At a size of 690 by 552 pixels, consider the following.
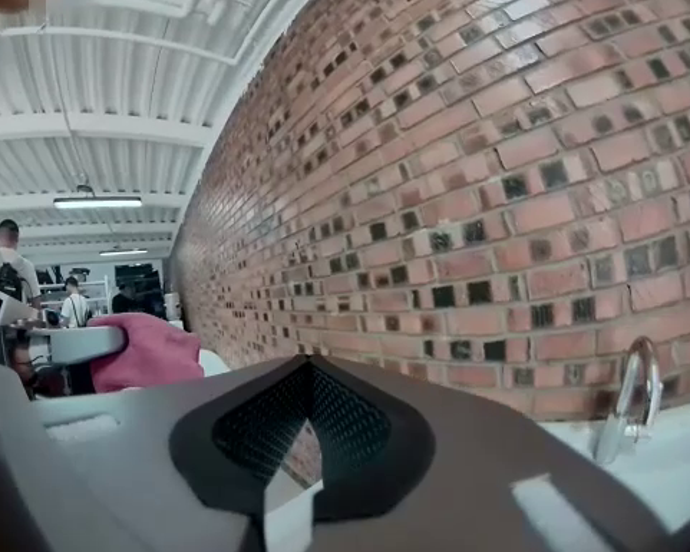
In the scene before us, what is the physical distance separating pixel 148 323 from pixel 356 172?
23.00 inches

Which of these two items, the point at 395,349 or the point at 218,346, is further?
the point at 218,346

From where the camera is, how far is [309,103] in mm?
652

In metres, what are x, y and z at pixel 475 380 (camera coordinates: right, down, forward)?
(0.292, 0.235, 0.444)

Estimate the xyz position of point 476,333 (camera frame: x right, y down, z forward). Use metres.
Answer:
(0.280, 0.125, 0.437)

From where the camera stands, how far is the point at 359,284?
24.88 inches

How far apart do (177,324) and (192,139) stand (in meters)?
2.697

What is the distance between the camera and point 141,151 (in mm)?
1539

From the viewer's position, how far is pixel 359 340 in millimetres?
658

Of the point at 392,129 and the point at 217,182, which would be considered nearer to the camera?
the point at 392,129

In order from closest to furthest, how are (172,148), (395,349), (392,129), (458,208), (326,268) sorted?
(458,208)
(392,129)
(395,349)
(326,268)
(172,148)

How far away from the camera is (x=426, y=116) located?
421mm

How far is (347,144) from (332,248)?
0.326m

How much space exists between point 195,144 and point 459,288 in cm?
244.7

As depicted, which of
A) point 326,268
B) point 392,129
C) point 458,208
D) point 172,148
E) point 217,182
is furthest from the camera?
point 172,148

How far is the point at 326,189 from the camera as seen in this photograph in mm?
664

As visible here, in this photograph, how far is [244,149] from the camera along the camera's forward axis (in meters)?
1.038

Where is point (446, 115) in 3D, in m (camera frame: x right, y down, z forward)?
(0.238, -0.344, 0.392)

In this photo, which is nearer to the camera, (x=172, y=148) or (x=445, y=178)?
(x=445, y=178)

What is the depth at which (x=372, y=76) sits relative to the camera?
1.558 feet

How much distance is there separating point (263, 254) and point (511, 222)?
0.956m

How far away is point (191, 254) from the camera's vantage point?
2.367 meters

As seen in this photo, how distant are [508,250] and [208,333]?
2563 mm
